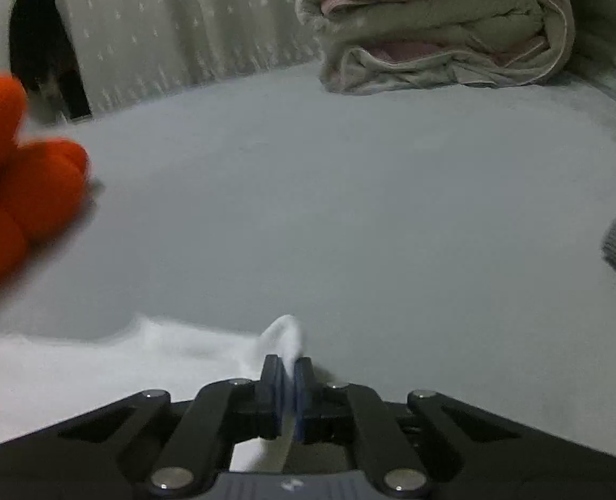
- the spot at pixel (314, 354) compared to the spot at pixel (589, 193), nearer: The spot at pixel (314, 354)
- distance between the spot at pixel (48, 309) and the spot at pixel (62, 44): 211.2 centimeters
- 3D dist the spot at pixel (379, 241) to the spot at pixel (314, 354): 10.1 centimeters
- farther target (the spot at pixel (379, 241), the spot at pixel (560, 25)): The spot at pixel (560, 25)
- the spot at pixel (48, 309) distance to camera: 28.0 centimeters
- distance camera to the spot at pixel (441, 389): 16.2 centimeters
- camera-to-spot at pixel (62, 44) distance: 163.6 centimeters
